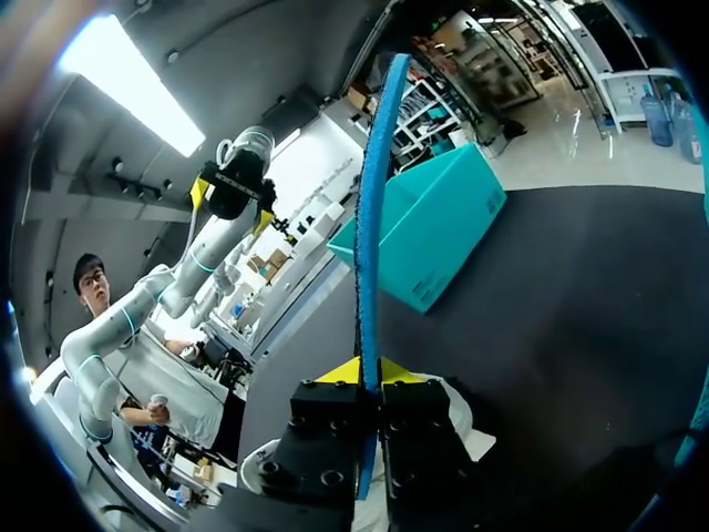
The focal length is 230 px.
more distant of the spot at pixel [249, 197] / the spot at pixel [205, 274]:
the spot at pixel [205, 274]
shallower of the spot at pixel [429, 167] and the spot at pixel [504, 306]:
the spot at pixel [504, 306]
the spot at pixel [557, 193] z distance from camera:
29.6 cm
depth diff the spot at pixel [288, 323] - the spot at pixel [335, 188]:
-334.2 cm
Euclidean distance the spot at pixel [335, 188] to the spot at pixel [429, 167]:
436.8 cm
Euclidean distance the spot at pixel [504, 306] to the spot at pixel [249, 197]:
41.7 cm
